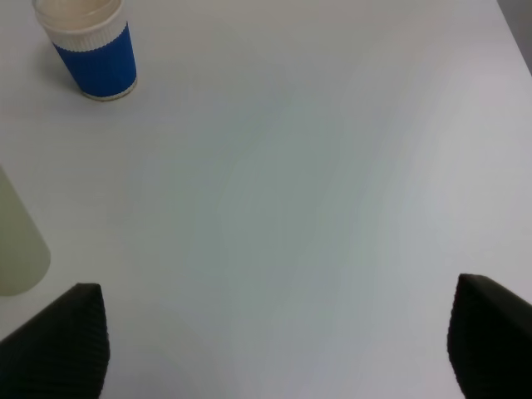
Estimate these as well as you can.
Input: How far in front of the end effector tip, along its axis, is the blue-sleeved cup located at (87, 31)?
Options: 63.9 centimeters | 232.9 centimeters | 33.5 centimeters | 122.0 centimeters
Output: 33.5 centimeters
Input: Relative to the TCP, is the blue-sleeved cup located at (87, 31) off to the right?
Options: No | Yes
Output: No
